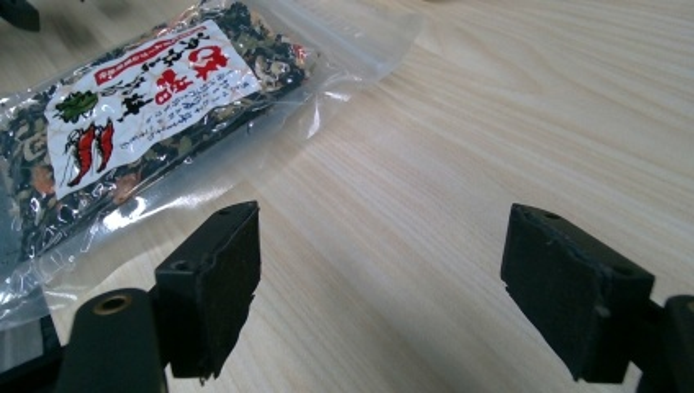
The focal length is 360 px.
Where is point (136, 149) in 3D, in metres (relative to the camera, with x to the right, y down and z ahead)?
(-0.111, -0.025, 0.188)

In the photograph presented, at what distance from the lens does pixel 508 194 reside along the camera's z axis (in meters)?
0.150

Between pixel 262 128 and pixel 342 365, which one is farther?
pixel 262 128

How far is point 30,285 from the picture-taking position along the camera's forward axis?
162 millimetres

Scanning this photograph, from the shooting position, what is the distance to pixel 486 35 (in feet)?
0.667

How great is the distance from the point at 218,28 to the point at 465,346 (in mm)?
232

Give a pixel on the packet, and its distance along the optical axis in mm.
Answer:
(148, 105), 203 mm

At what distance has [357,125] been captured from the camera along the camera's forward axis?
0.613ft

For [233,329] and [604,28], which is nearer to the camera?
[233,329]

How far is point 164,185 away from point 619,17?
25.5 centimetres

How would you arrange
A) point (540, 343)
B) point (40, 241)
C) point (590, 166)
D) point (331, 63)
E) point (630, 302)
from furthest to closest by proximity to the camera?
1. point (331, 63)
2. point (40, 241)
3. point (590, 166)
4. point (540, 343)
5. point (630, 302)

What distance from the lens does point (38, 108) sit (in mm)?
227

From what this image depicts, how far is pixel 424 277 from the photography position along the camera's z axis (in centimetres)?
13.9

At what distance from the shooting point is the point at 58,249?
6.59 inches

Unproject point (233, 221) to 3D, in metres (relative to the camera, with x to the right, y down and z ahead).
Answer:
(-0.027, 0.006, 0.084)

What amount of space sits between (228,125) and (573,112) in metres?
0.169

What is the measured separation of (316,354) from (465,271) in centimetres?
6.5

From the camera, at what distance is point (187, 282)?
0.063m
